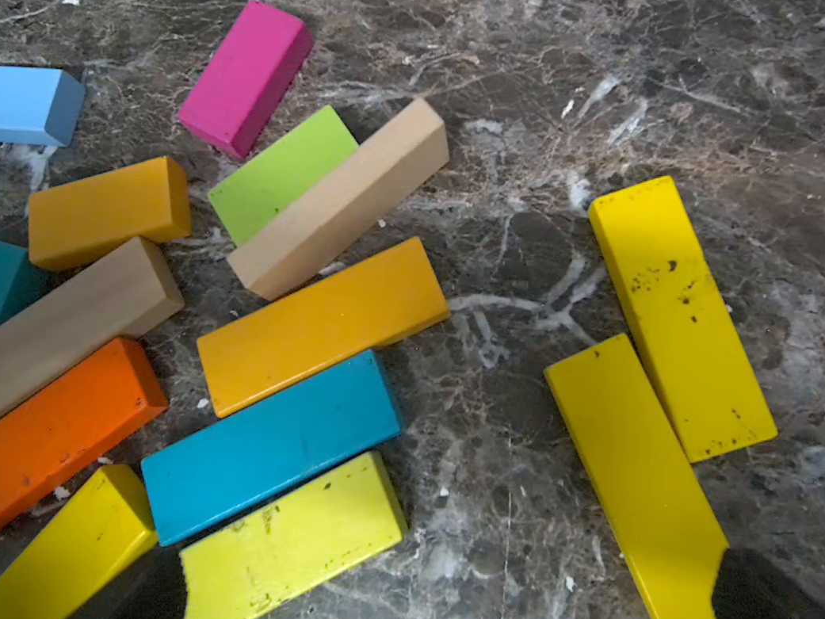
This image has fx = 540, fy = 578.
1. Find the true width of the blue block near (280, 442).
1.2 inches
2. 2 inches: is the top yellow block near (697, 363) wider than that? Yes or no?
no
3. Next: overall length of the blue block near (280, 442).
3.6 inches
